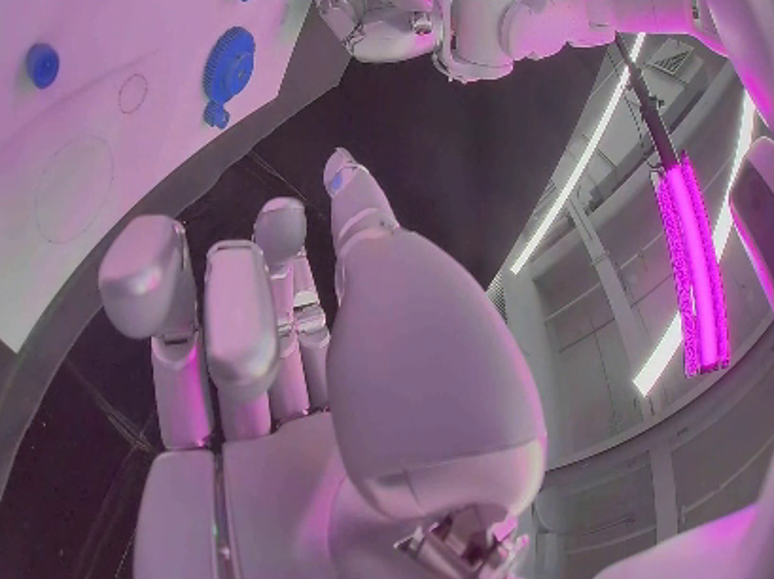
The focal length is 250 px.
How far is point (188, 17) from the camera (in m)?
0.124
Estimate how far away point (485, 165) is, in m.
1.043
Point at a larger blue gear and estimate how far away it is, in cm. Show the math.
Position in the image: (229, 69)
Endpoints: (204, 116), (247, 31)
Span in pixels = sqrt((247 - 204)^2 + (116 - 31)^2) = 95 px
Physical span ≈ 7.6 cm
Distance from the camera = focal length * physical span / span in pixels = 250 * 7.6 / 95 = 20.0 cm
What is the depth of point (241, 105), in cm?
27.9
